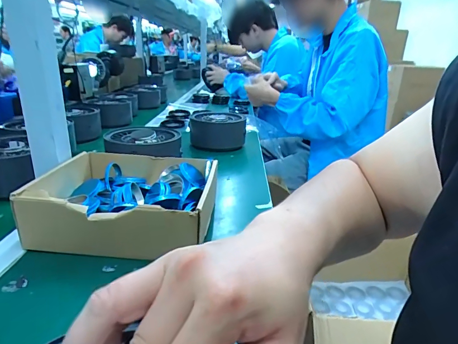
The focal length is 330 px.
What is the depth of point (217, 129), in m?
0.775
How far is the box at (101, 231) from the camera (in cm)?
43.8
